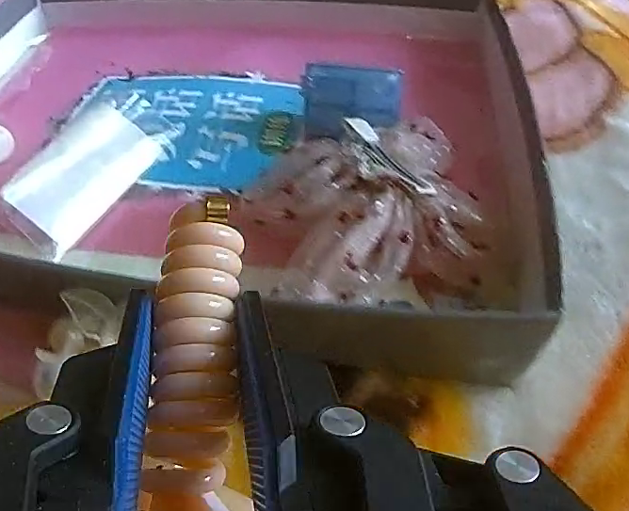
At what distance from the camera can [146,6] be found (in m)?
0.332

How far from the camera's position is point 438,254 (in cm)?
20.1

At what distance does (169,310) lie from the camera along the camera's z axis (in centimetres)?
11.2

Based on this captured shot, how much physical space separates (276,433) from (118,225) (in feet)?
0.560

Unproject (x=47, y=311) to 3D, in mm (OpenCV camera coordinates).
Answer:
(-97, 23, 197)

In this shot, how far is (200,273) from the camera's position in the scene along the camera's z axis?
0.380 ft

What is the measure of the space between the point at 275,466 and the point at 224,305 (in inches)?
1.73

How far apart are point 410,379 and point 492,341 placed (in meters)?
0.035

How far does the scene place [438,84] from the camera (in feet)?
0.962

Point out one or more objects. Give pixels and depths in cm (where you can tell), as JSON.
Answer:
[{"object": "small blue packet", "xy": [354, 95], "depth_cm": 24.3}, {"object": "clear packet", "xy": [86, 180]}, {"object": "blue card", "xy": [199, 133], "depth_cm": 26.4}, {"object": "peach spiral hair tie", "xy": [199, 321]}, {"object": "grey box", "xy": [528, 151], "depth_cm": 21.9}, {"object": "dotted scrunchie", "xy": [378, 208], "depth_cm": 19.0}]

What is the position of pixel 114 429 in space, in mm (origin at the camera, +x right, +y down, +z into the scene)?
(-28, 26, 79)

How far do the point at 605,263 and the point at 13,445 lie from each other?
0.221 meters

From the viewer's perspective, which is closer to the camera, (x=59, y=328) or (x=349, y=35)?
(x=59, y=328)

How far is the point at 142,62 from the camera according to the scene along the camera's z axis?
31.1 centimetres

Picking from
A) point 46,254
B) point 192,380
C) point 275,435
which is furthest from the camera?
point 46,254

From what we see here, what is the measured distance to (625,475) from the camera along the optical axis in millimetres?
164

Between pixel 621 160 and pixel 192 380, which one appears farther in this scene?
pixel 621 160

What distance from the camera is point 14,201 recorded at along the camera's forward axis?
0.697 feet
